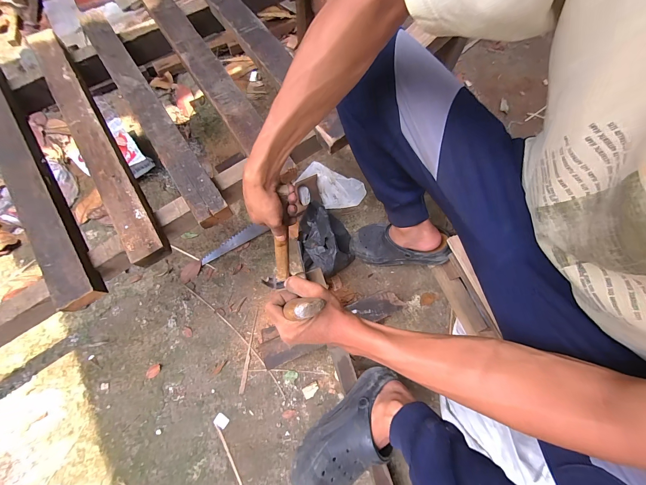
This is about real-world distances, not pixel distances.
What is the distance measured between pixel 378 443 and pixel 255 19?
35.69 inches

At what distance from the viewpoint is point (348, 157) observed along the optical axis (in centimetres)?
90.0

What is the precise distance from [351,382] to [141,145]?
91.6 cm

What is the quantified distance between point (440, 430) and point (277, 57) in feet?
2.45

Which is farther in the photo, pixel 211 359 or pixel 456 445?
pixel 211 359

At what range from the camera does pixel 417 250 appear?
0.68m

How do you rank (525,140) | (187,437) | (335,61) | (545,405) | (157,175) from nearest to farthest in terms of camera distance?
(545,405)
(335,61)
(525,140)
(187,437)
(157,175)

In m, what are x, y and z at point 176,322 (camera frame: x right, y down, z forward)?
(-0.389, 0.212, 0.730)

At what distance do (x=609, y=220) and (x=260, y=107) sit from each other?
39.68 inches

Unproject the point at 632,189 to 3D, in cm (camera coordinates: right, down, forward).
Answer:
(18.5, -3.2, 16.4)

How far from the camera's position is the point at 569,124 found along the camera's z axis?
0.21 m

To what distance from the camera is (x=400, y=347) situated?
314mm

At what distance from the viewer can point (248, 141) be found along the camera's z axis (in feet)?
1.74

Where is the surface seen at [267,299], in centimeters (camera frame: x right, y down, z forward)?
(-15.4, 15.8, 76.6)

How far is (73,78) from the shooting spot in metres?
0.57

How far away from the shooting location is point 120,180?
50.3cm

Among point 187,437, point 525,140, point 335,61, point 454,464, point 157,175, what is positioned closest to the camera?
point 335,61

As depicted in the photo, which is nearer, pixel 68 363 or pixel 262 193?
pixel 262 193

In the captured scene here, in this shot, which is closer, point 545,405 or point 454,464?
point 545,405

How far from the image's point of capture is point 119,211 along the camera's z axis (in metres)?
0.48

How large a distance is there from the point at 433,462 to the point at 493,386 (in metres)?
0.18

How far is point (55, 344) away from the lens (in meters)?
0.70

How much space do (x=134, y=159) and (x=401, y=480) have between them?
1.11m
